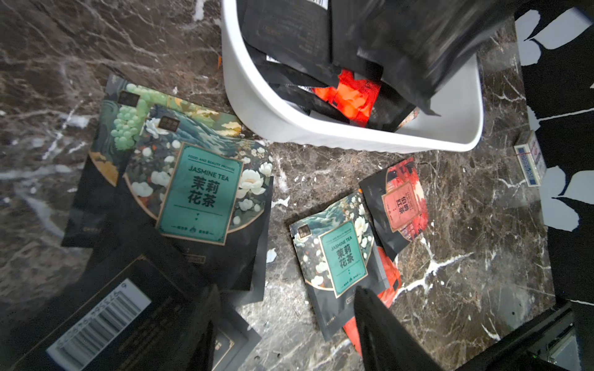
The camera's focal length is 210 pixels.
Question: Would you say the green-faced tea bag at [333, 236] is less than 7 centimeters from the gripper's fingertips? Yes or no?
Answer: no

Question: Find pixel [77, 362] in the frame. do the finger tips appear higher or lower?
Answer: higher

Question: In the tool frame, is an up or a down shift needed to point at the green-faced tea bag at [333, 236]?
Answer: down

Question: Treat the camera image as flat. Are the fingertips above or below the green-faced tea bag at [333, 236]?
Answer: below

